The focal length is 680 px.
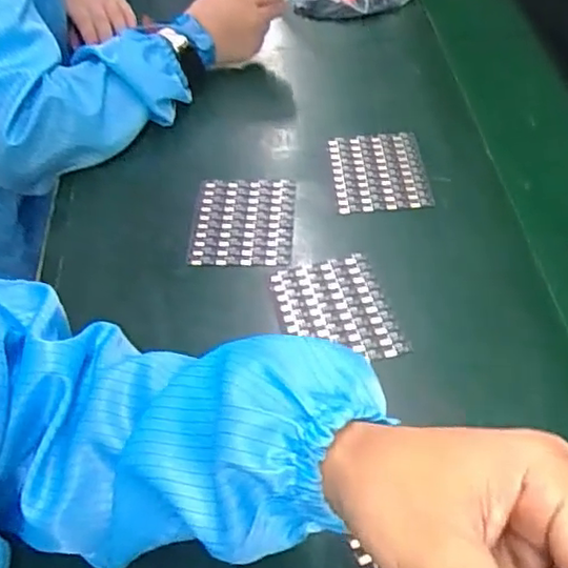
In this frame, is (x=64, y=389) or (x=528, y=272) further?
(x=528, y=272)

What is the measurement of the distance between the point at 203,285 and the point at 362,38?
0.403 metres

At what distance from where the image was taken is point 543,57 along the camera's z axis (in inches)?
29.51

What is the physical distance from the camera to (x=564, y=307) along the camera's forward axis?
0.498m

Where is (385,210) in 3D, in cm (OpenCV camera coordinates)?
(8.6, -6.2, 57.2)

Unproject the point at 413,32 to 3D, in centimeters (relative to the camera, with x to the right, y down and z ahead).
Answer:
(14.9, -28.9, 77.2)

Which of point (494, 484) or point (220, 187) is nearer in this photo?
point (494, 484)

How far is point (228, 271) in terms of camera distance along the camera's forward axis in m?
0.537

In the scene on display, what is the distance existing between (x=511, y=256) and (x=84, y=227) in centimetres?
35.5

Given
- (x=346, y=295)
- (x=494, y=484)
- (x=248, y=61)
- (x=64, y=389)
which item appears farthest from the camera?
(x=248, y=61)

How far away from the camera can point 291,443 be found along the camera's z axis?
0.872 feet

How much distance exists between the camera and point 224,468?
269 mm

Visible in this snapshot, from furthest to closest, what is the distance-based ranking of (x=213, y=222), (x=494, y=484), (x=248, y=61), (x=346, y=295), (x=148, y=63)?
(x=248, y=61)
(x=148, y=63)
(x=213, y=222)
(x=346, y=295)
(x=494, y=484)

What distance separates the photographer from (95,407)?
34.1 cm

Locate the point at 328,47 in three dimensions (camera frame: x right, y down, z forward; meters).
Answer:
(0.051, -0.268, 0.766)

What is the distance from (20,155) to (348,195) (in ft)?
0.953

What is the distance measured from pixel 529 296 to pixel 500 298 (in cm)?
2.1

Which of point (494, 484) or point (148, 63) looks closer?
point (494, 484)

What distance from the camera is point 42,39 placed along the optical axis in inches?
23.58

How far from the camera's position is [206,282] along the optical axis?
529mm

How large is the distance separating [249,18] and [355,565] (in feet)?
1.728

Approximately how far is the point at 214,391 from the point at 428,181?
0.353 m

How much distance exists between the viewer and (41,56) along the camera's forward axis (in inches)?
23.36
